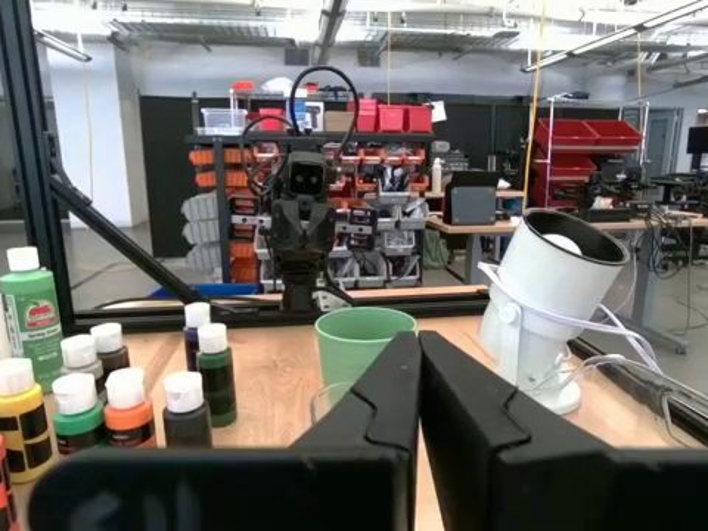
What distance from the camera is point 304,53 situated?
3731mm

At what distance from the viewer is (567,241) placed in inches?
18.20

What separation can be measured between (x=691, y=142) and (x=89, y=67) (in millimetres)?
4294

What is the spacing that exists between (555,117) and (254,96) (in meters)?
2.054

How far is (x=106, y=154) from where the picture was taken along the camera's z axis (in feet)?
11.769

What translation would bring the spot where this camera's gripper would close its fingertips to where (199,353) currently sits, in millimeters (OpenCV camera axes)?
(-160, 65, 352)

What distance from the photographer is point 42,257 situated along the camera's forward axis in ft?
2.143

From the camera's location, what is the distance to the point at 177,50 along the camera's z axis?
3.659 meters

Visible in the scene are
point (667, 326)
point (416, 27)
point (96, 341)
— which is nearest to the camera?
point (96, 341)

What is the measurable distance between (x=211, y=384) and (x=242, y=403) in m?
0.067

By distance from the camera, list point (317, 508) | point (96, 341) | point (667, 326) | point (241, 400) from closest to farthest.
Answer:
1. point (317, 508)
2. point (96, 341)
3. point (241, 400)
4. point (667, 326)

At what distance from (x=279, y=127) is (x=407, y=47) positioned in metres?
2.026

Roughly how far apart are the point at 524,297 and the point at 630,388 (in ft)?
0.596

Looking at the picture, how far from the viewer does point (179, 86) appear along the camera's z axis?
3.691 meters

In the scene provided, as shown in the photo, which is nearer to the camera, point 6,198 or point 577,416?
point 577,416

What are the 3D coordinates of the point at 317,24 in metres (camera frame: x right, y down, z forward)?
(-0.249, -1.681, 3.350)

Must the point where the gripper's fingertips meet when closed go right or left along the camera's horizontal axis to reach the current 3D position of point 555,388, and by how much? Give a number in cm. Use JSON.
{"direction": "right", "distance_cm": 19.3}

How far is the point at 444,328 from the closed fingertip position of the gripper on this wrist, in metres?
0.614

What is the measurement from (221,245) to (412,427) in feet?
7.316

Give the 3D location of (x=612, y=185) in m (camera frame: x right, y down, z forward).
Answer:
(1.274, -0.396, 2.313)

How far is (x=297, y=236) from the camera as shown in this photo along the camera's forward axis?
0.549 metres

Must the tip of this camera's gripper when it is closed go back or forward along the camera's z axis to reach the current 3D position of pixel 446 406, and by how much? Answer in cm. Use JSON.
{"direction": "back", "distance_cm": 3.1}

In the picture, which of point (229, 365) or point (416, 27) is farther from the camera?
point (416, 27)

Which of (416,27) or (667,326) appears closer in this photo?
(667,326)

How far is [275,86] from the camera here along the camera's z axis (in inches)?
115.47

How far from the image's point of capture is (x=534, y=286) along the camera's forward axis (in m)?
0.448

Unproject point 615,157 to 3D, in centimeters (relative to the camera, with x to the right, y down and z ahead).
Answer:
(182.1, -75.4, 326.7)
